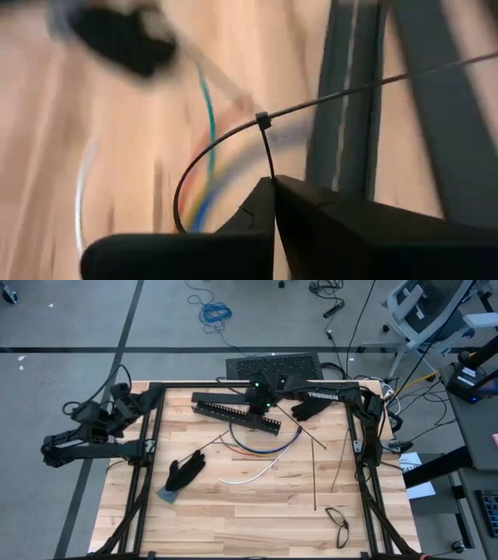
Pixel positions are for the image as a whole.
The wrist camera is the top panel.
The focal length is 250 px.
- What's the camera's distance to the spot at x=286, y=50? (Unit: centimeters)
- 29.3 centimeters
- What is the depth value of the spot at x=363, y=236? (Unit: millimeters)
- 45 millimeters
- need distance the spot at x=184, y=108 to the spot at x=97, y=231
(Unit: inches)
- 6.5 inches
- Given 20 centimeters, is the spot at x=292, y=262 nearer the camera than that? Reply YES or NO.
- YES
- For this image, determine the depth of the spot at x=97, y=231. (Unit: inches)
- 10.7 inches
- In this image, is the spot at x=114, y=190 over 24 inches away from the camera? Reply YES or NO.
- NO
